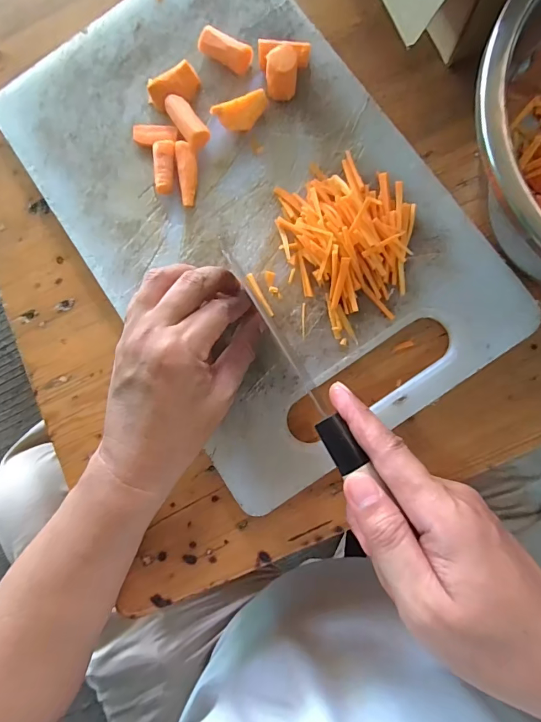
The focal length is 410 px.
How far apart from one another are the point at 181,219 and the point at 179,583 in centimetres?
27.3

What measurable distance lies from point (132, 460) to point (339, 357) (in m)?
0.153

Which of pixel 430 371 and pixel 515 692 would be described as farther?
pixel 430 371

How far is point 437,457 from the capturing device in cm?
29.1

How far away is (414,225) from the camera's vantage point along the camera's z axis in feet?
0.982

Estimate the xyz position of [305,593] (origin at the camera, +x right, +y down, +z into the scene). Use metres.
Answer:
(0.031, 0.212, 0.374)

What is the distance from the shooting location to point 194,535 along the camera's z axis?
0.995ft

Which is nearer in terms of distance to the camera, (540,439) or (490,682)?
(490,682)

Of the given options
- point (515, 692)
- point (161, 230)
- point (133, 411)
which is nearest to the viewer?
point (515, 692)

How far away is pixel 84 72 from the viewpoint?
1.109 feet

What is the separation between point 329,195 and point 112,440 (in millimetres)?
223

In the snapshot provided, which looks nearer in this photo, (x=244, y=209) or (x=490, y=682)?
(x=490, y=682)

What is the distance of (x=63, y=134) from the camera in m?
0.332

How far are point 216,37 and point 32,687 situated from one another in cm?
47.9

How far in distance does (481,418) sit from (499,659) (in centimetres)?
15.5

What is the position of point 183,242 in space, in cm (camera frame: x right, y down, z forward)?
(-6.7, -9.1, 31.5)

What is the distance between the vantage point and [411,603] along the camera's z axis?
182mm

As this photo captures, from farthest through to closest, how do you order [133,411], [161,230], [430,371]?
[161,230] > [430,371] > [133,411]

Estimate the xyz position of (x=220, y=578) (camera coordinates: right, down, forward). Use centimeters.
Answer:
(-3.6, 15.8, 30.0)

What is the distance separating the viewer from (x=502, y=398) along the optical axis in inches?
11.52

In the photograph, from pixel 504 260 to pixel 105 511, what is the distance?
315 millimetres

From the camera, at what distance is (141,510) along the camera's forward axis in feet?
0.837

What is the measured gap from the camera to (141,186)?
0.322 metres
